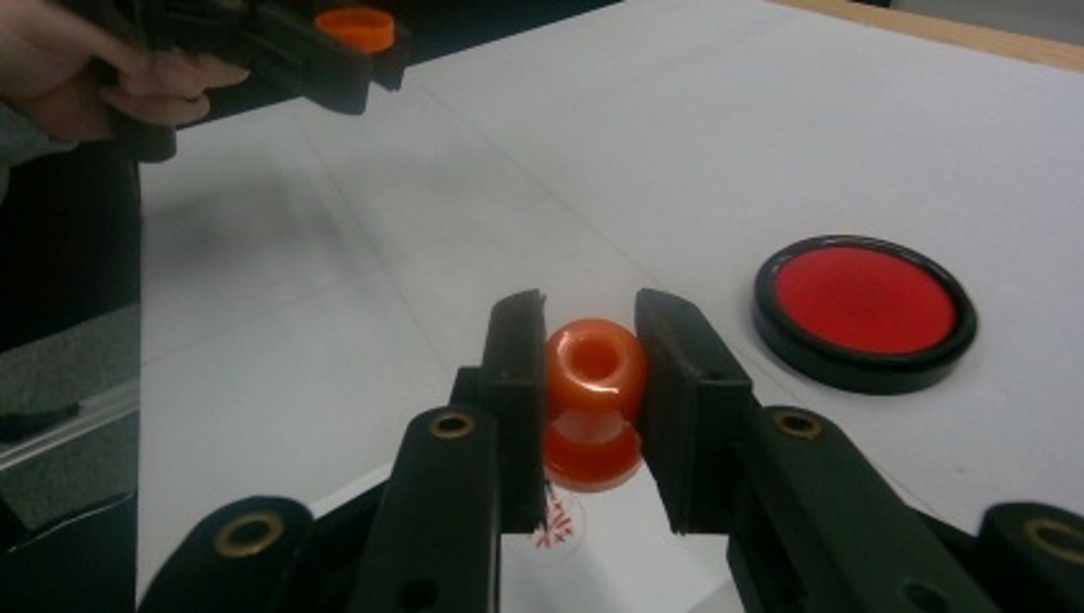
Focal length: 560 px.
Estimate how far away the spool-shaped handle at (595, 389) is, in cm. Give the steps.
Real size ≈ 2.8 cm
Opposite edges: (593, 489), (598, 321)
Apparent size = √((598 - 593)² + (489 - 321)²) = 168 px
Depth = focal length · real size / apparent size = 560 · 2.8 / 168 = 9.3 cm
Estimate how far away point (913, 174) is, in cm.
26.1
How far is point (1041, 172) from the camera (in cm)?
25.2
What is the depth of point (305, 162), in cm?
34.8
